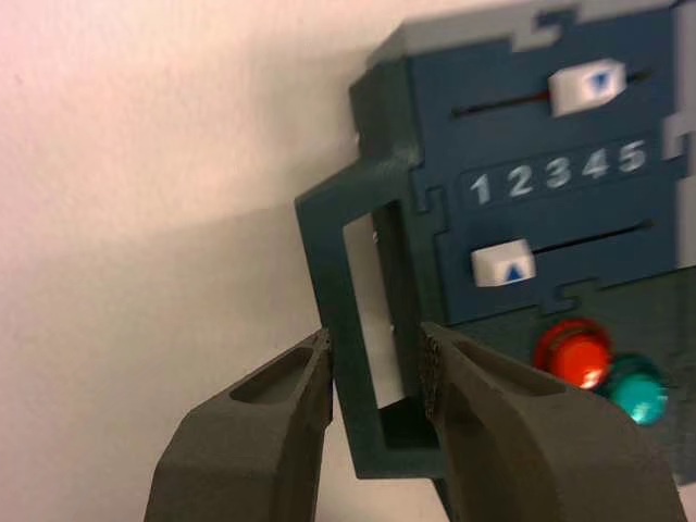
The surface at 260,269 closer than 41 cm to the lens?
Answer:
Yes
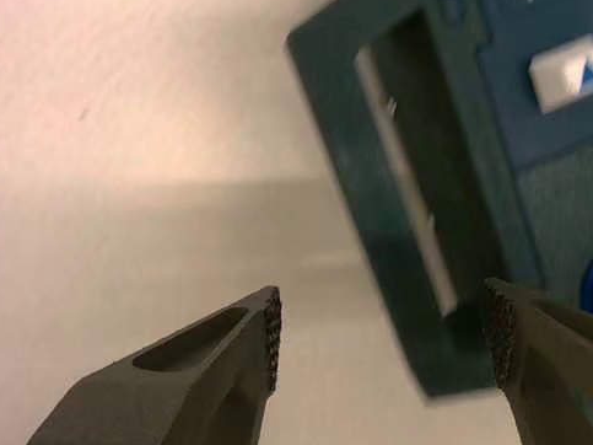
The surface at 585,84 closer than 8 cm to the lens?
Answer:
No
